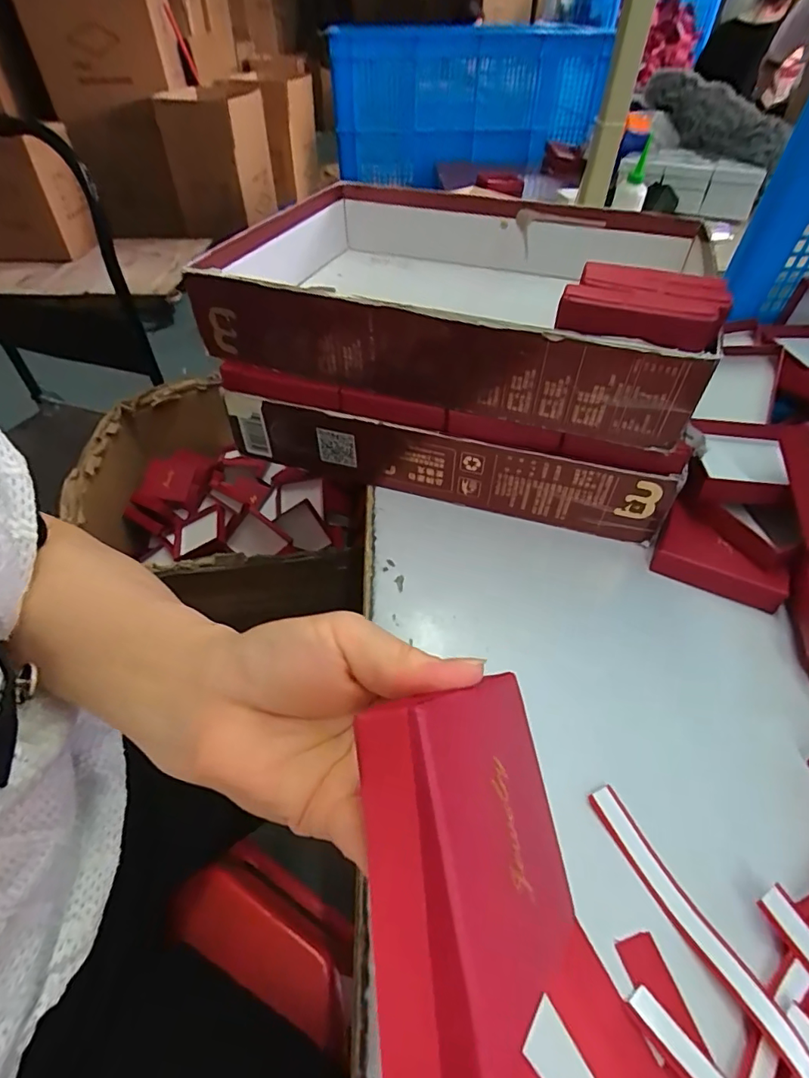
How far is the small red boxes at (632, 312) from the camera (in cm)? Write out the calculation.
Edge pixels: (560, 298), (726, 319)
Actual size ≈ 10.7 cm
Apparent size = √((726 − 560)² + (319 − 298)²) = 167 px
Focal length ≈ 500 px
Distance from the camera = focal length × actual size / apparent size = 500 × 10.7 / 167 = 32.0 cm
